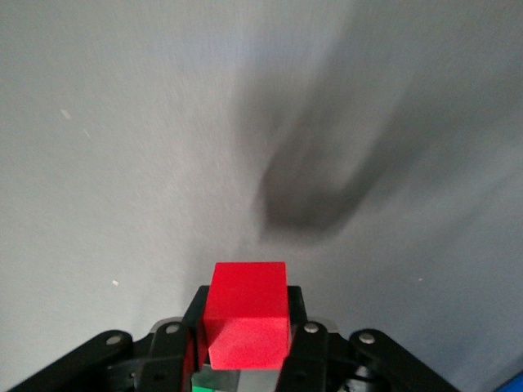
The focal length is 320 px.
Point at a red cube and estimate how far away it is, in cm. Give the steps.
Location: (246, 314)
Edge pixels: (245, 262), (247, 369)
Size in the image = sqrt((247 - 245)^2 + (369 - 262)^2) = 107 px
Physical size ≈ 4.5 cm
Depth = focal length * physical size / size in the image = 320 * 4.5 / 107 = 13.5 cm
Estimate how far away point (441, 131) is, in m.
0.15
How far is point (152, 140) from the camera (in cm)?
17.0
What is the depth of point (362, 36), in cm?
13.1
